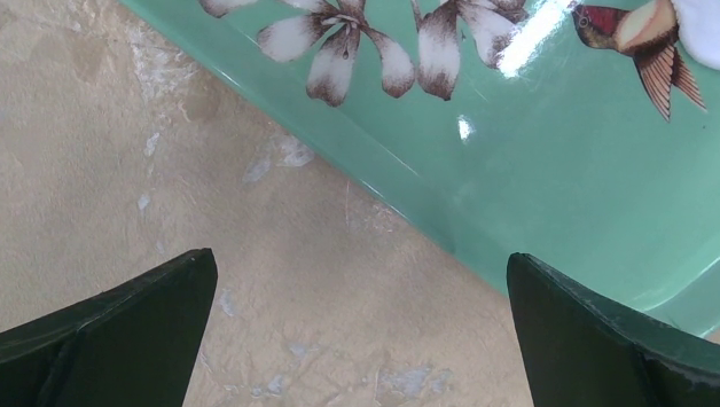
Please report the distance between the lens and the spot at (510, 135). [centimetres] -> 17.4
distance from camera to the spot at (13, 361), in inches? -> 2.8
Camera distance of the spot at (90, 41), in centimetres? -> 15.6
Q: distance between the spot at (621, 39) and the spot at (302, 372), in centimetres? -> 18.3
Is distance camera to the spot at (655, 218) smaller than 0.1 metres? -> No
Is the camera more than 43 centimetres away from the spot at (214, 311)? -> No
